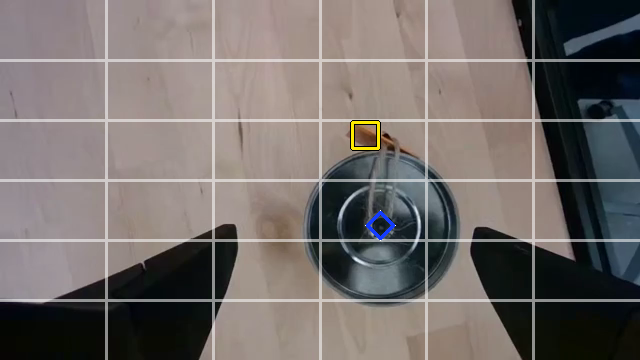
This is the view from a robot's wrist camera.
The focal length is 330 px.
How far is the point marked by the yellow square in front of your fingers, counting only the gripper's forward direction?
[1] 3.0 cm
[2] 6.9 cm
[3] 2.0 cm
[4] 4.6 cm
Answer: [2] 6.9 cm
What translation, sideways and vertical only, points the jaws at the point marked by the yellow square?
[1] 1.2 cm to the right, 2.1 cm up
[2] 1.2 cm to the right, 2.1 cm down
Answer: [1] 1.2 cm to the right, 2.1 cm up
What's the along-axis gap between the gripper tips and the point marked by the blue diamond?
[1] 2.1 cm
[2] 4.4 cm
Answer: [2] 4.4 cm
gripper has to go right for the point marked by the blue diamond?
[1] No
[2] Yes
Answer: [2] Yes
